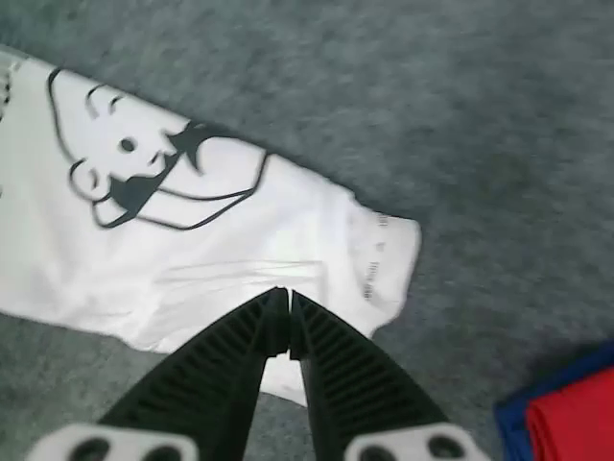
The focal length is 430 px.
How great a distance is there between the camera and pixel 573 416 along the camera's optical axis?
0.253 meters

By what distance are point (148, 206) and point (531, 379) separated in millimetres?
277

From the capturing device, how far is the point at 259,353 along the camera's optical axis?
0.364 ft

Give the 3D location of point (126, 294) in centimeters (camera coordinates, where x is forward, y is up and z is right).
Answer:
(27.2, -4.0, -11.9)

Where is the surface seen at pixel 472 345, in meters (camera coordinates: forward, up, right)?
(0.291, -0.076, 0.105)

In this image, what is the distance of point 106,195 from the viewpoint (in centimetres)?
26.5

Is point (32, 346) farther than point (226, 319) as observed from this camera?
Yes

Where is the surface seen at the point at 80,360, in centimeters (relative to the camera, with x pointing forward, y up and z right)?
(27.2, -8.1, -14.8)

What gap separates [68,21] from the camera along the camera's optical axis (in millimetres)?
261

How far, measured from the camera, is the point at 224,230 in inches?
10.77

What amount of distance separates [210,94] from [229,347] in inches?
8.14

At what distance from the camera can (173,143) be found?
0.877ft

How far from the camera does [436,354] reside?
0.289 m

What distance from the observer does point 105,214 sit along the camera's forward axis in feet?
0.872

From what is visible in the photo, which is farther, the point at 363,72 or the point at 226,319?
the point at 363,72

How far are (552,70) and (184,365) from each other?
29.8cm

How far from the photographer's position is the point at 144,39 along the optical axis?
265 millimetres

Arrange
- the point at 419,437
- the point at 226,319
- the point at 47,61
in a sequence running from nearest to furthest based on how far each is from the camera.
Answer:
the point at 419,437, the point at 226,319, the point at 47,61

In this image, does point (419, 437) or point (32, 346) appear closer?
point (419, 437)

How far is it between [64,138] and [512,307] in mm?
305

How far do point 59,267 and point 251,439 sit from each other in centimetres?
16.2

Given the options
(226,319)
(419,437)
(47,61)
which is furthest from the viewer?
(47,61)

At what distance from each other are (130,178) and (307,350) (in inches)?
8.03
